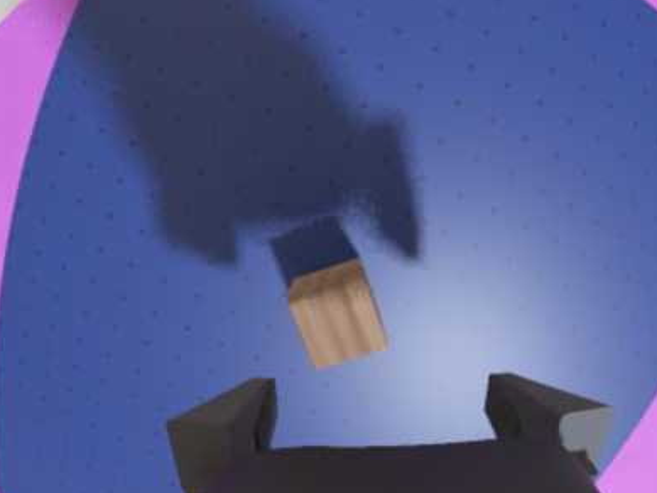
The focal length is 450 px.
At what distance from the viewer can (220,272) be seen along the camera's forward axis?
18.7 centimetres

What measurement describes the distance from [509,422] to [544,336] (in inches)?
3.89

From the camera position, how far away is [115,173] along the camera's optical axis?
0.580ft

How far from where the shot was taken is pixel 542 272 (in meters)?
0.185

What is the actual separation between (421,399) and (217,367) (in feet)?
0.314

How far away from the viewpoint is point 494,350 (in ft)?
0.638

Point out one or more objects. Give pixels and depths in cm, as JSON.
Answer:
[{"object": "block", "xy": [336, 314], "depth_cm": 15.9}]

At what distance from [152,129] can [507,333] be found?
0.180m

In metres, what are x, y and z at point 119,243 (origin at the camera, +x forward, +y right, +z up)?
(0.184, -0.093, 0.000)

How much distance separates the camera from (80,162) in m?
0.176

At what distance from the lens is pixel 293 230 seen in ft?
0.597

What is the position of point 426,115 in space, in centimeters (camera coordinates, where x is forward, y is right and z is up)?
(17.0, 3.9, 5.2)

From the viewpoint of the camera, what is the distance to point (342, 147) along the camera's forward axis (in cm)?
17.4

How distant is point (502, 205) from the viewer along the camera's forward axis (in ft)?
0.585
